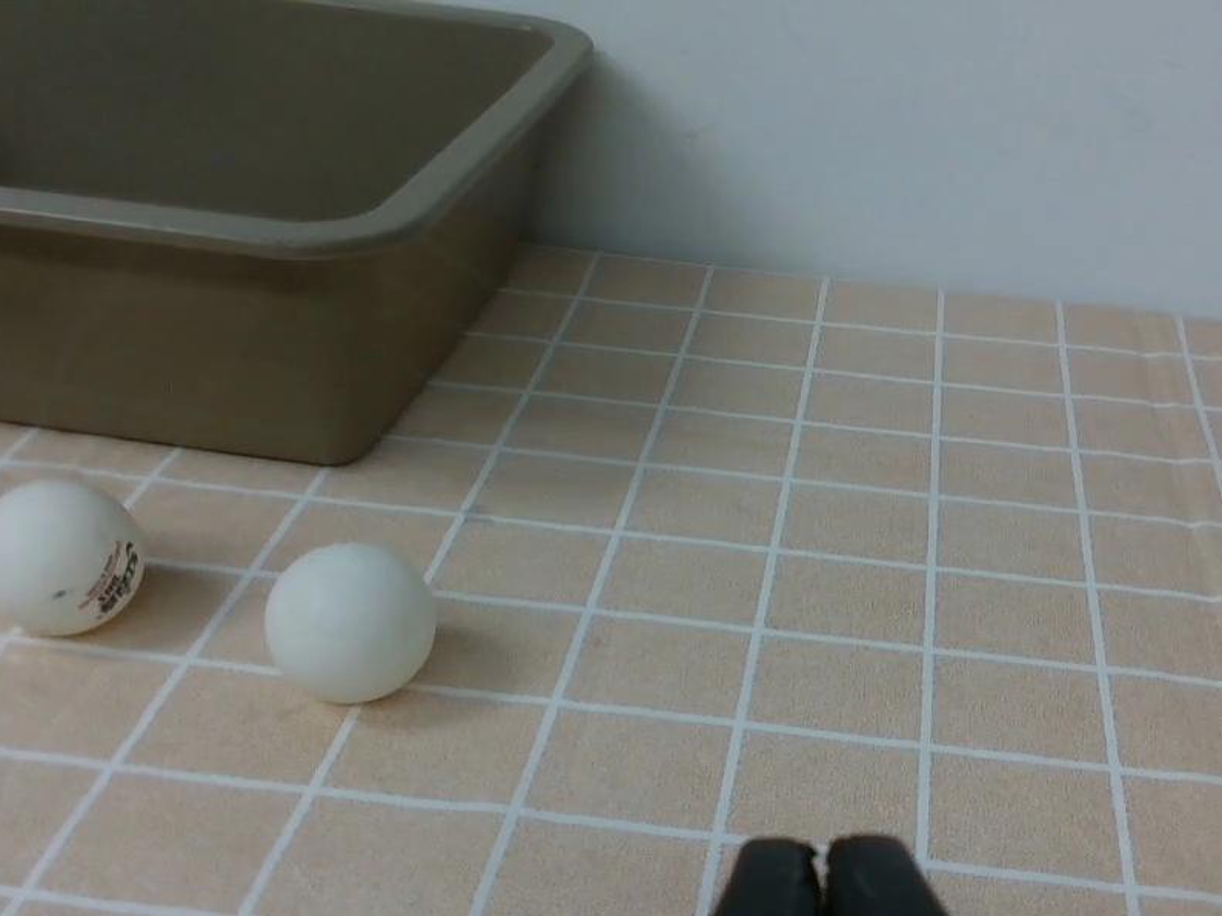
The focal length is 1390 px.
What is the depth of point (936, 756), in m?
0.350
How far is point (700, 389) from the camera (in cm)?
49.7
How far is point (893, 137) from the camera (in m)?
0.547
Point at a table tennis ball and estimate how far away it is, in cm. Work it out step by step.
Location: (352, 609)
Endpoints: (265, 623), (435, 623)
Apparent size = 435 − 265 = 170 px
Real size ≈ 3.9 cm
Distance = focal length × real size ÷ apparent size = 1390 × 3.9 ÷ 170 = 31.9 cm
